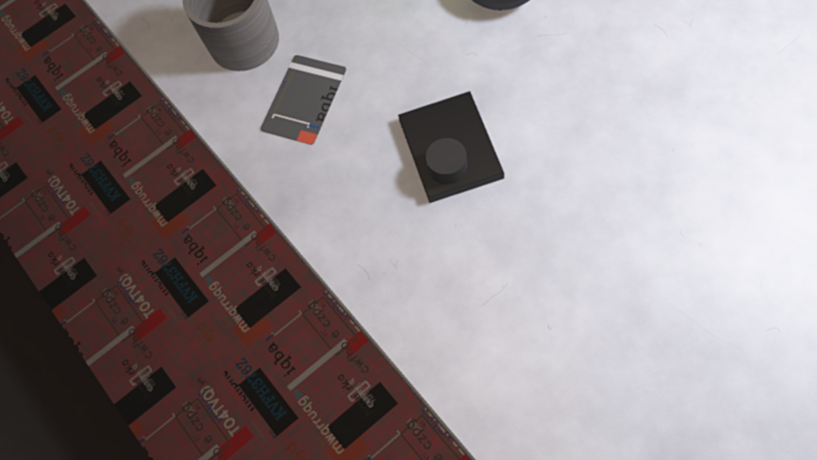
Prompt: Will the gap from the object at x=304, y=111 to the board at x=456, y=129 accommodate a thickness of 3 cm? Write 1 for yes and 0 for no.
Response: 1

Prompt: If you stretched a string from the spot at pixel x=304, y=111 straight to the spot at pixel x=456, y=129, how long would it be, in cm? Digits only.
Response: 14

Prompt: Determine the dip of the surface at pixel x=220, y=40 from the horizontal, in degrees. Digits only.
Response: 89

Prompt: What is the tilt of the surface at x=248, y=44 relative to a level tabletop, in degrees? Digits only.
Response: 89

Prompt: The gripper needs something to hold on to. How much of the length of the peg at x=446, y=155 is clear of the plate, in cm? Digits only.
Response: 2

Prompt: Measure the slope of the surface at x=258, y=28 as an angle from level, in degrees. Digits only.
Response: 89

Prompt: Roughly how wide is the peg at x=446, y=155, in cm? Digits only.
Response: 3

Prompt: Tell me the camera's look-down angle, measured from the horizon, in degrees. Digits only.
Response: 66

